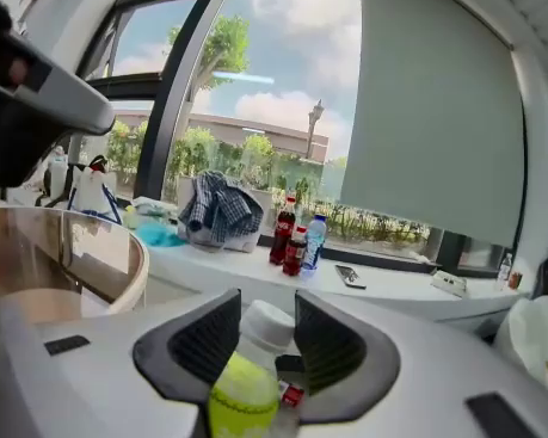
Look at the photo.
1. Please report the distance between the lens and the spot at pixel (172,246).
About 21.3 in from the camera.
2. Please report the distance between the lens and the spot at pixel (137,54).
About 25.6 in from the camera.
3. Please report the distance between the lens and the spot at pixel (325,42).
About 23.3 in from the camera.
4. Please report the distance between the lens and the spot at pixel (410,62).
About 21.2 in from the camera.
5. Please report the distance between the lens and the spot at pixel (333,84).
About 25.3 in from the camera.
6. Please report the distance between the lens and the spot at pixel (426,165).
About 24.4 in from the camera.
